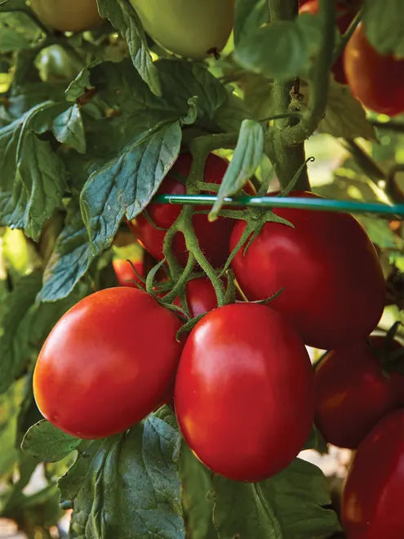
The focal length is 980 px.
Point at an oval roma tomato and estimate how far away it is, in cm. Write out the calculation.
Pixel: (244, 391)
Opposite edges: (241, 305), (249, 479)
Span in pixels = sqrt((249 - 241)^2 + (479 - 305)^2) = 174 px
Real span ≈ 7.1 cm
Distance = focal length * real span / span in pixels = 980 * 7.1 / 174 = 40.0 cm
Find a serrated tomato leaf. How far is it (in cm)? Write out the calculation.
Pixel: (127, 184)
Opposite edges: (88, 229), (178, 122)
Span in pixels = sqrt((178 - 88)^2 + (229 - 122)^2) = 140 px
Real span ≈ 6.6 cm
Distance = focal length * real span / span in pixels = 980 * 6.6 / 140 = 46.2 cm
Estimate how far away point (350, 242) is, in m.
0.446
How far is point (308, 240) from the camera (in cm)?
43.9
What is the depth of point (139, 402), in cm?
41.7
